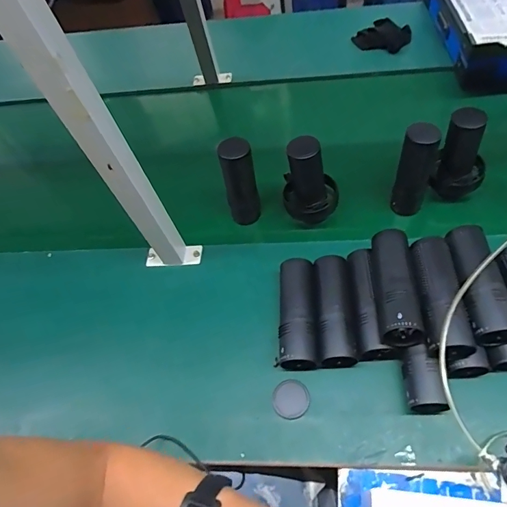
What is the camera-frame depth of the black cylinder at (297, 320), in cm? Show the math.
Edge pixels: (298, 258), (297, 370)
Physical size across the line of sight: about 17.2 cm
Apparent size = sqrt((298 - 297)^2 + (370 - 258)^2) = 112 px
Focal length: about 380 px
Distance from the camera = focal length * physical size / apparent size = 380 * 17.2 / 112 = 58.4 cm
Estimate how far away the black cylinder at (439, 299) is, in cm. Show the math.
Edge pixels: (423, 237), (457, 359)
Physical size across the line of sight: about 17.1 cm
Apparent size = sqrt((457 - 423)^2 + (359 - 237)^2) = 127 px
Distance from the camera = focal length * physical size / apparent size = 380 * 17.1 / 127 = 51.2 cm
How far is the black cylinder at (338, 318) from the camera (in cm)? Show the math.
Edge pixels: (329, 255), (339, 368)
Physical size across the line of sight: about 17.1 cm
Apparent size = sqrt((339 - 329)^2 + (368 - 255)^2) = 113 px
Distance from the camera = focal length * physical size / apparent size = 380 * 17.1 / 113 = 57.5 cm
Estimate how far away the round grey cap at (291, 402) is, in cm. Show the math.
Edge pixels: (291, 379), (291, 420)
Physical size across the line of sight: about 5.8 cm
Apparent size = 420 - 379 = 41 px
Distance from the camera = focal length * physical size / apparent size = 380 * 5.8 / 41 = 53.8 cm
